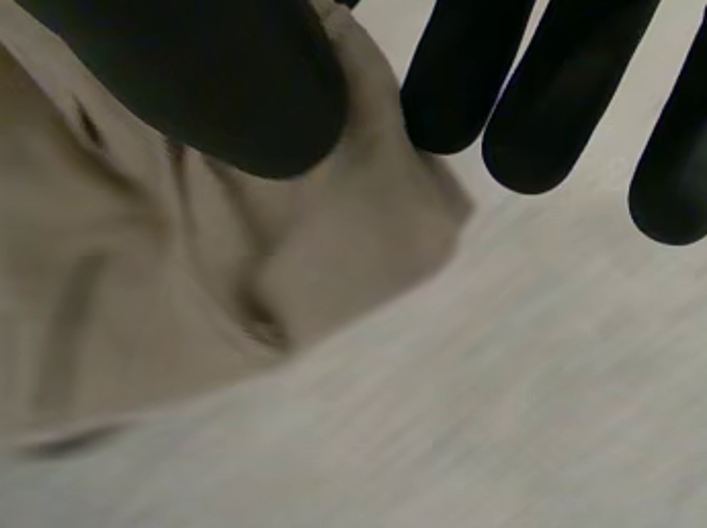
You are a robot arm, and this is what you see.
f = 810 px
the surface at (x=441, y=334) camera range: 54.4 centimeters.
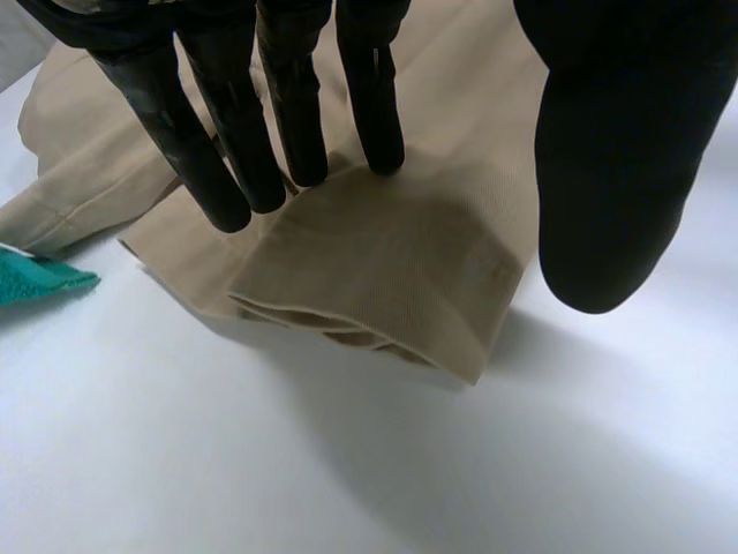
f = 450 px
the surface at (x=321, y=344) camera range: 17.8 centimeters.
